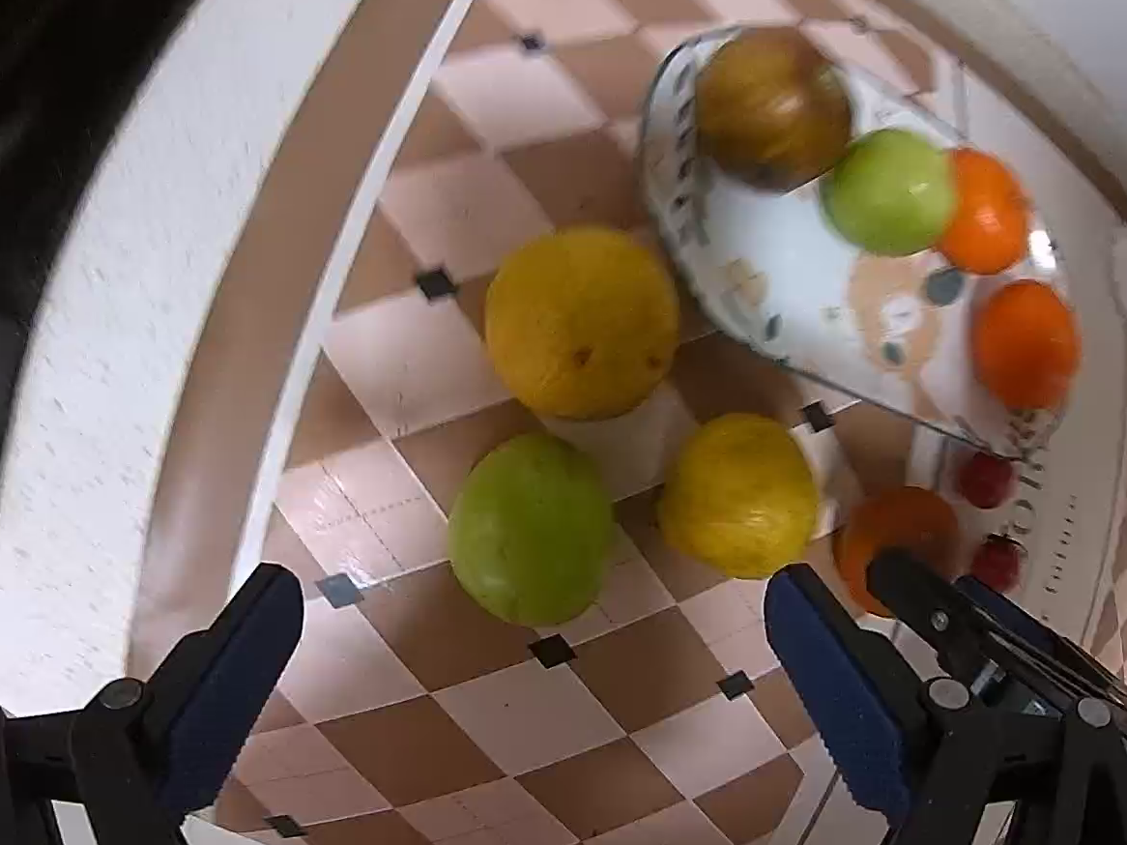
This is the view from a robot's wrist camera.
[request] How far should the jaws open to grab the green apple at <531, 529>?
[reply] I'd put it at 5.2 centimeters.
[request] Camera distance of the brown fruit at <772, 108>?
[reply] The depth is 17.7 centimeters.
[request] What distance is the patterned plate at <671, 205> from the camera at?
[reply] About 21.2 centimeters.
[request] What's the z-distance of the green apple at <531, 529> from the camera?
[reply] It's roughly 17.0 centimeters from the lens.
